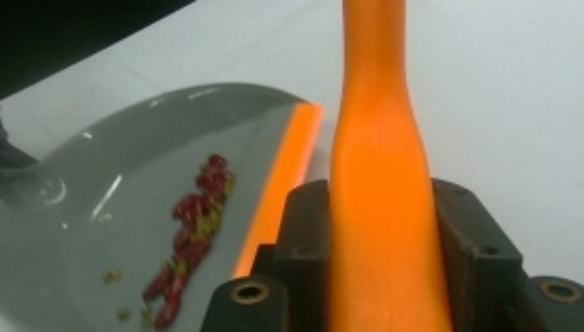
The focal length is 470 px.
**Question:** Length of the straight line joining the spot at pixel (x=13, y=142) and the spot at pixel (x=339, y=225)?
A. 21.6 cm
B. 39.6 cm
C. 72.6 cm
**Answer:** B. 39.6 cm

**Question:** Quick one: depth of the spot at pixel (x=499, y=112)?
A. 28.9 cm
B. 16.0 cm
**Answer:** A. 28.9 cm

**Question:** Farther one, the spot at pixel (x=465, y=35) or the spot at pixel (x=339, y=225)?
A. the spot at pixel (x=339, y=225)
B. the spot at pixel (x=465, y=35)
**Answer:** B. the spot at pixel (x=465, y=35)

**Question:** Tell me how far into the scene the spot at pixel (x=373, y=288) sits, measured from the camera.
A. 4.7 cm
B. 8.0 cm
C. 2.7 cm
D. 13.6 cm
**Answer:** B. 8.0 cm

**Question:** Estimate how far the spot at pixel (x=351, y=315) lies from the spot at pixel (x=499, y=112) in the physical scene.
A. 53.3 cm
B. 5.6 cm
C. 11.9 cm
D. 25.2 cm
**Answer:** D. 25.2 cm

